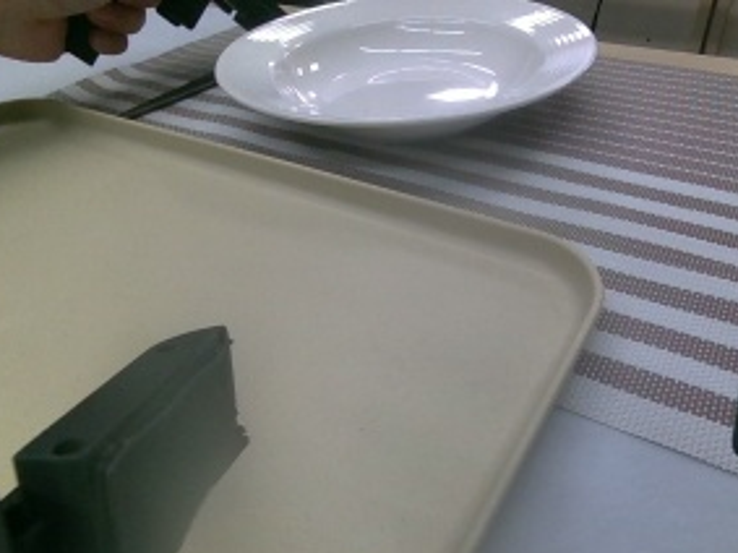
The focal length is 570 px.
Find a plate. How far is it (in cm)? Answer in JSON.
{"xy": [402, 61], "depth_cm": 36.9}
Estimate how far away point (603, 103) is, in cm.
32.1
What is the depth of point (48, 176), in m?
0.288
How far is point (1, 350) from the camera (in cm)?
19.6
